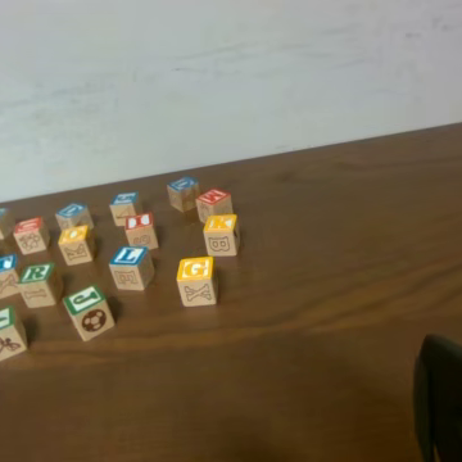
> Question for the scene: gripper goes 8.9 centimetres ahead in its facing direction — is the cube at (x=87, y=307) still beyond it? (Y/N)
Y
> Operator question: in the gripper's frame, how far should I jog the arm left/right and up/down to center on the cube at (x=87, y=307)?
You'd move 9.0 centimetres left and 12.9 centimetres down.
